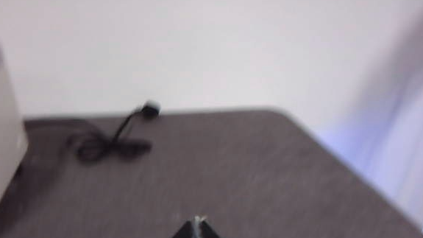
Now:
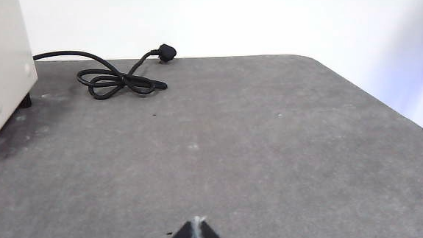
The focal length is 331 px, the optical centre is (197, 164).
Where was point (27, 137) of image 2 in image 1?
[20, 209]
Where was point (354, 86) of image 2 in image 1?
[322, 145]
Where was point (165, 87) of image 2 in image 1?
[150, 147]
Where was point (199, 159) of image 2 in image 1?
hidden
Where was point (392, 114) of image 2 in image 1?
[355, 178]
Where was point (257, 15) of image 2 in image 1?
[234, 75]
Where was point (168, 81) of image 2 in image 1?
[152, 140]
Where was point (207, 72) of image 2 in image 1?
[188, 129]
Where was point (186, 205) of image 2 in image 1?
out of view
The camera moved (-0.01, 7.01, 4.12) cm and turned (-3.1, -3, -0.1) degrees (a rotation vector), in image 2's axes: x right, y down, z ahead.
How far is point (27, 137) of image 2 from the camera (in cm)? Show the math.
Same point in image 1: (20, 209)
Lens distortion: small
With the camera's turn undone = (20, 209) rotated by (3.1, 3, 0.1) degrees = (43, 190)
Shift in y = 190 - 137 = 53 px
Pixels from centre = 190 - 164 = 26 px
Depth = (focal length × move down - pixels from centre × move ahead) / shift = (331 × 7.01 - 26 × 4.12) / 53 = (2320.31 - 107.12) / 53 = 2213.19 / 53 = 41.8 cm
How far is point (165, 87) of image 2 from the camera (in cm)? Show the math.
Same point in image 1: (150, 147)
Lens distortion: small
With the camera's turn undone = (150, 147) rotated by (3.1, 3, 0.1) degrees = (167, 129)
Shift in y = 129 - 87 = 42 px
Pixels from centre = 129 - 164 = -35 px
Depth = (focal length × move down - pixels from centre × move ahead) / shift = (331 × 7.01 - (-35) × 4.12) / 42 = (2320.31 - (-144.2)) / 42 = 2464.51 / 42 = 58.7 cm
